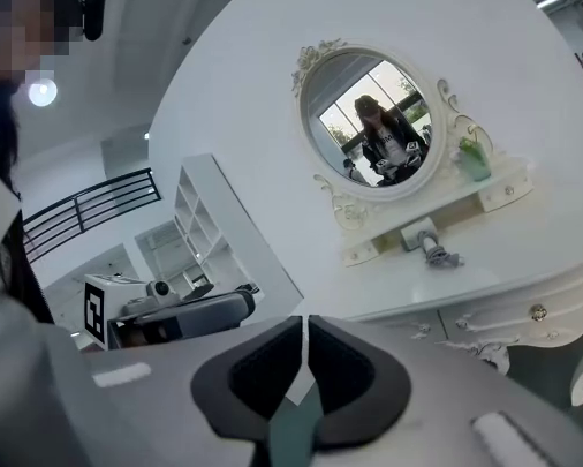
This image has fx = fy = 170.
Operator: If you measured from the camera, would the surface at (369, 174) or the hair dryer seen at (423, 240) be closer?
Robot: the hair dryer seen at (423, 240)
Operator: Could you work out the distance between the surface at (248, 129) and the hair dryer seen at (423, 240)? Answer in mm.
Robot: 1002 mm
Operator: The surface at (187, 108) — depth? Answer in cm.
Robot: 124.2 cm
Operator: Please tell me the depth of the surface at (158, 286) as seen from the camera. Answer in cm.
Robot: 17.1 cm
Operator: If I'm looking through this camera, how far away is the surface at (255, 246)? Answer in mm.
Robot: 1210 mm
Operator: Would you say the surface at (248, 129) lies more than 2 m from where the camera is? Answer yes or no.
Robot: no
